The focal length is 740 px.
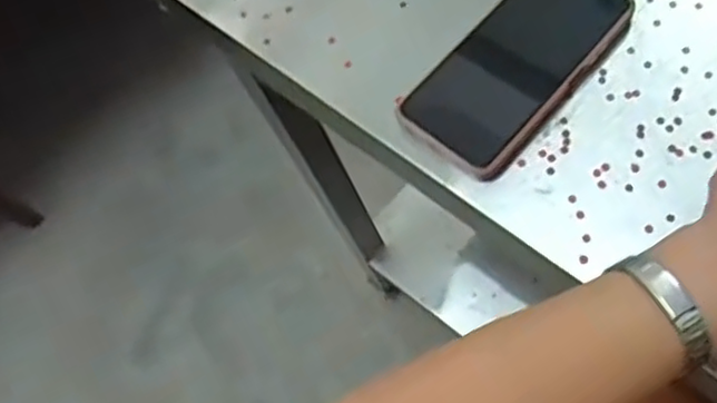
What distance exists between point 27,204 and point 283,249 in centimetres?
53.2

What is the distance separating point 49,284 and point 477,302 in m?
0.884

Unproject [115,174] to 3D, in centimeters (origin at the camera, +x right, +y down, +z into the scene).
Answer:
(-45.5, -5.9, 152.0)

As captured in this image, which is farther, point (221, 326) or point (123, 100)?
point (123, 100)

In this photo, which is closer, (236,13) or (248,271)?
(236,13)

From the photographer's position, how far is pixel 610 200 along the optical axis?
1.373 feet

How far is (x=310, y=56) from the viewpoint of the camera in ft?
1.681

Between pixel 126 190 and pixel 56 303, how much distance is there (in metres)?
0.242

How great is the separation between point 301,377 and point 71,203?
1.933 ft

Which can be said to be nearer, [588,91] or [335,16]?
[588,91]

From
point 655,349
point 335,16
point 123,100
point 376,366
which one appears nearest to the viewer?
point 655,349

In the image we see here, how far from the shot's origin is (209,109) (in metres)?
1.500

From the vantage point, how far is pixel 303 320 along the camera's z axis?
4.129 ft

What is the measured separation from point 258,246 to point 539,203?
2.910 feet

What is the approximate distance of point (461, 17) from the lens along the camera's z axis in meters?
0.494

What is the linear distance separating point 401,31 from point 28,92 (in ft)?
3.635

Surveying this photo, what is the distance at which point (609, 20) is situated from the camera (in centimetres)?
45.3

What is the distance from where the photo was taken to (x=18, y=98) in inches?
55.98

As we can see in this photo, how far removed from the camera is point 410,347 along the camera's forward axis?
1.217 metres

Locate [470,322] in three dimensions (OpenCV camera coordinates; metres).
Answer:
(0.162, 0.169, 1.048)

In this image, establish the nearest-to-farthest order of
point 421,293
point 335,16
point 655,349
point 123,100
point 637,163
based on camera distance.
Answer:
point 655,349 < point 637,163 < point 335,16 < point 421,293 < point 123,100

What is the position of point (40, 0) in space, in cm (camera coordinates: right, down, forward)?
(-54.1, -35.4, 136.6)

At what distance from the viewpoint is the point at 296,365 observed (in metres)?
1.256
